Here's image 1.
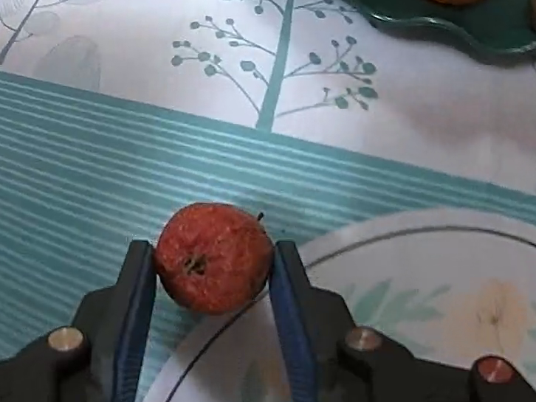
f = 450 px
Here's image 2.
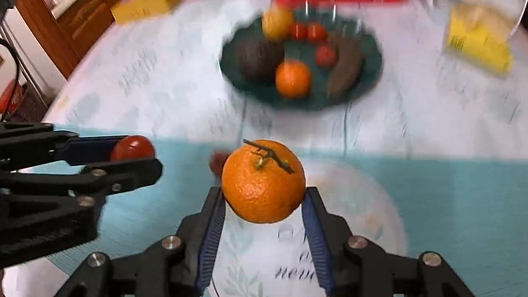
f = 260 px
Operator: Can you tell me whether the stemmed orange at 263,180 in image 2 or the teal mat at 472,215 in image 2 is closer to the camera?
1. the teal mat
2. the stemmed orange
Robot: 2
